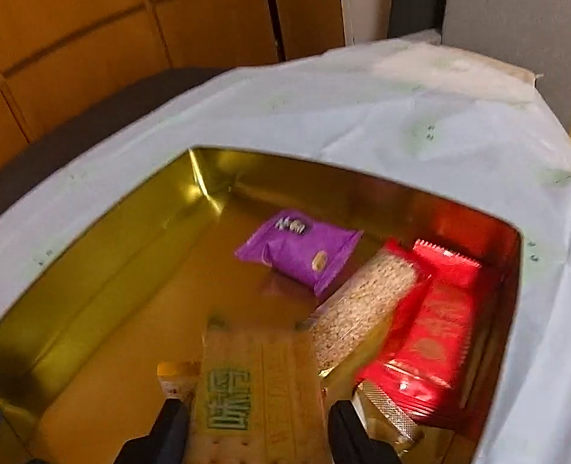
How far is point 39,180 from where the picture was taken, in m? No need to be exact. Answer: around 0.46 meters
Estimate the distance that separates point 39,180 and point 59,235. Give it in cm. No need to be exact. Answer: around 20 centimeters
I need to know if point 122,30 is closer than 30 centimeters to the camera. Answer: nope
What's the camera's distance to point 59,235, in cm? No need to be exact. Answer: around 34 centimeters
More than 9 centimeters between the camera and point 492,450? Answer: yep
